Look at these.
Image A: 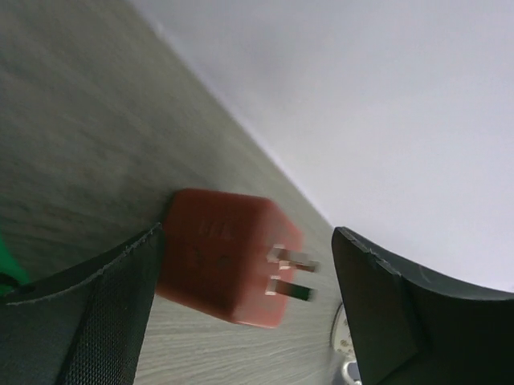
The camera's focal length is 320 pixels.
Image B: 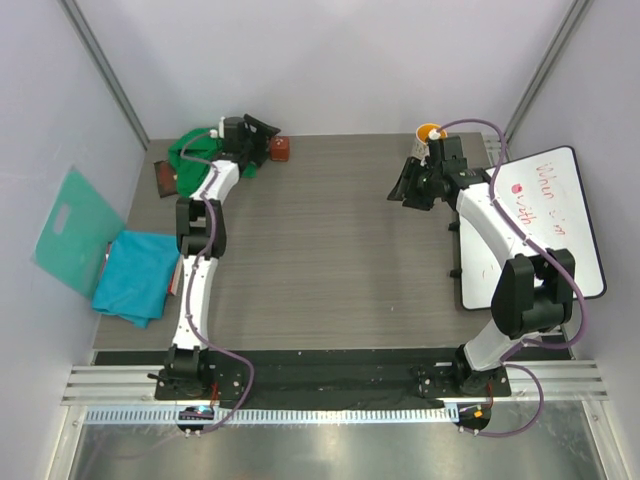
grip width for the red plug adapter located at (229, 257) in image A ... 0.07 m.
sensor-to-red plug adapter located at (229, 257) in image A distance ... 0.14 m.
